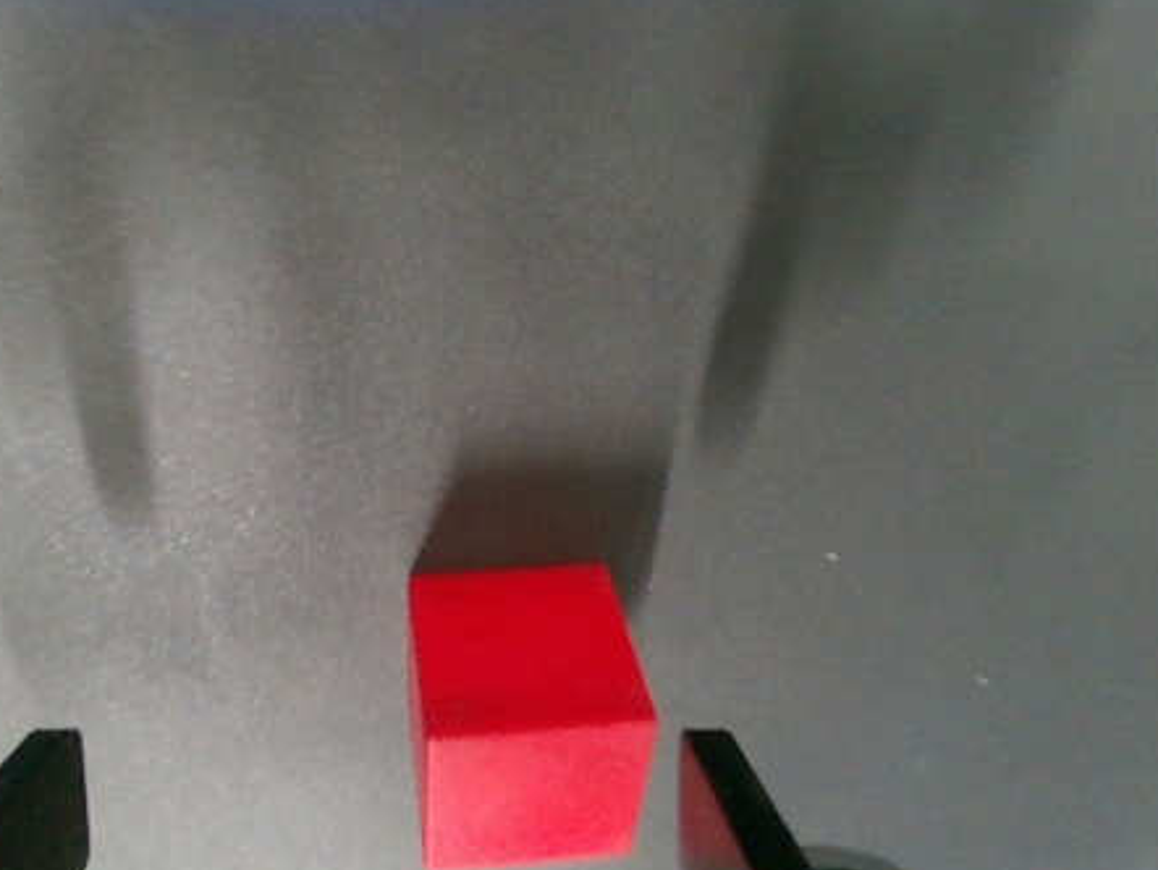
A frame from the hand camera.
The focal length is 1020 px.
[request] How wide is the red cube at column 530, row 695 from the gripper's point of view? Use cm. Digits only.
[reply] 3.5
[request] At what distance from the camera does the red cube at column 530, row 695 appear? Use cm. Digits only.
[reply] 15.2
